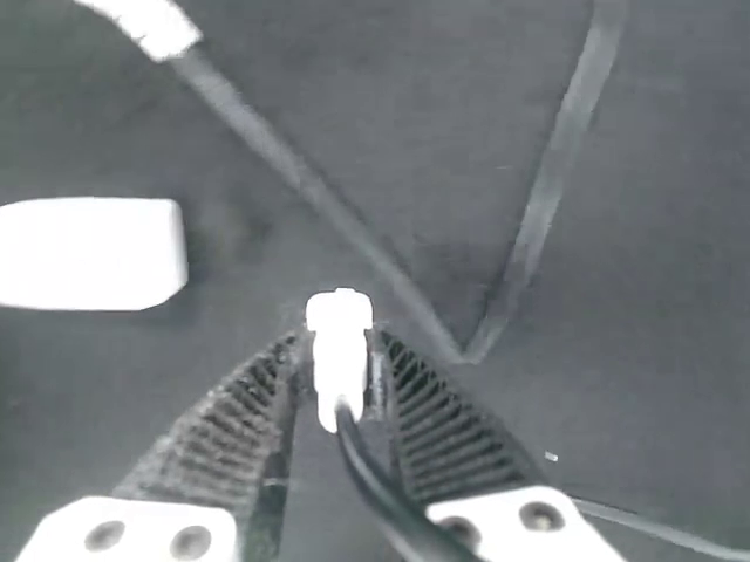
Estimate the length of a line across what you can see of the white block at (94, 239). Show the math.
True size: about 3.5 cm
Edge pixels: (94, 197), (94, 310)
Size in the image = 310 - 197 = 113 px
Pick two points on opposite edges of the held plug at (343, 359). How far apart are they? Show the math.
True size: about 1.2 cm
Edge pixels: (314, 362), (367, 358)
Size in the image = sqrt((367 - 314)^2 + (362 - 358)^2) = 53 px
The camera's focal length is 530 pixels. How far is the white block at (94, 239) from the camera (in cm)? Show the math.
Depth = focal length * true size / size in the image = 530 * 3.5 / 113 = 16.4 cm
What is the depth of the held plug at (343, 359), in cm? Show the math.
Depth = focal length * true size / size in the image = 530 * 1.2 / 53 = 12.0 cm
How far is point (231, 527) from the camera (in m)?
0.074
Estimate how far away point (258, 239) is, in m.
0.169
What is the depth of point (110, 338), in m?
0.176
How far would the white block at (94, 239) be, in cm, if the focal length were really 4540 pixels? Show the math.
Depth = focal length * true size / size in the image = 4540 * 3.5 / 113 = 140.6 cm
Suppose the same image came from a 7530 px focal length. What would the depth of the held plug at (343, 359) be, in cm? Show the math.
Depth = focal length * true size / size in the image = 7530 * 1.2 / 53 = 170.5 cm
